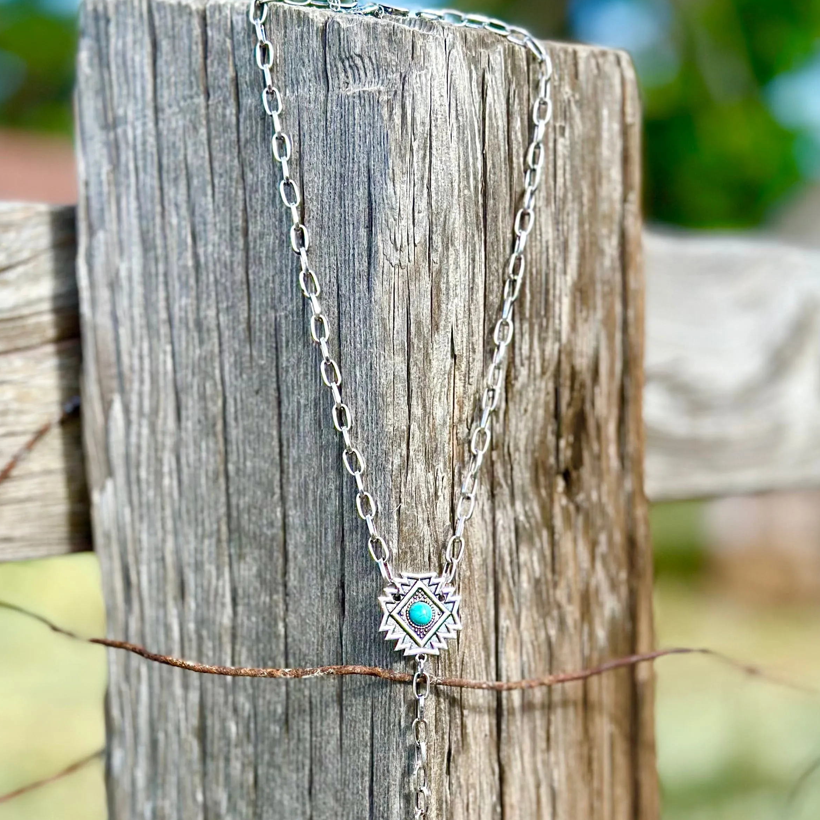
Prompt: the aztec diamond pendant @ (420, 613) how wide
a: 2.3 centimetres
b: 4.3 centimetres
Response: a

Prompt: Depth estimate for the aztec diamond pendant @ (420, 613), please.
a: 53.6 centimetres
b: 165.6 centimetres
c: 94.2 centimetres
d: 30.5 centimetres
Response: a

